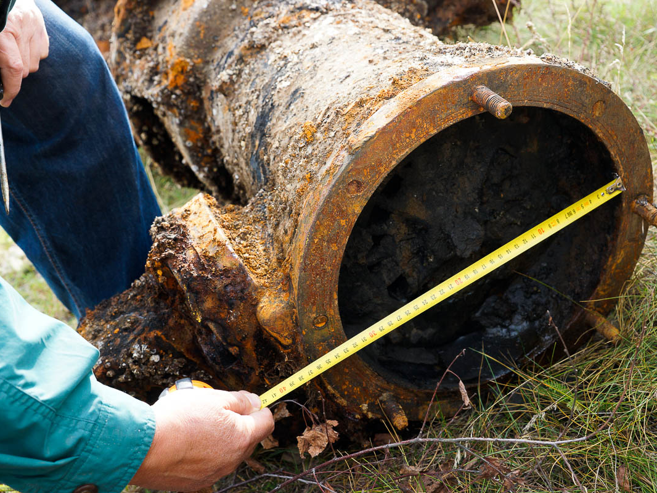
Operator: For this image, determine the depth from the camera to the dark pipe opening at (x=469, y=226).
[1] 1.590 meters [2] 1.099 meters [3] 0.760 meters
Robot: [3]
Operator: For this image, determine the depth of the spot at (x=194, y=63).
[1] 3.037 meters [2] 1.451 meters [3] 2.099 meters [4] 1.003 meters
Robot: [4]
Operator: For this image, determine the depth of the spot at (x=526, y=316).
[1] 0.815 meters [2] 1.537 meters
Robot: [1]
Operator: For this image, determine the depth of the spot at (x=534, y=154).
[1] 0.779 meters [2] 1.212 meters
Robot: [1]
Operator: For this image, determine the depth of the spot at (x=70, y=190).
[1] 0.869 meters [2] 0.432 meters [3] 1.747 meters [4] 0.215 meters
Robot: [1]
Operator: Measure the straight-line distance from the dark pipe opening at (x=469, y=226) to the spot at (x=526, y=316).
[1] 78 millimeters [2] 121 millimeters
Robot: [2]
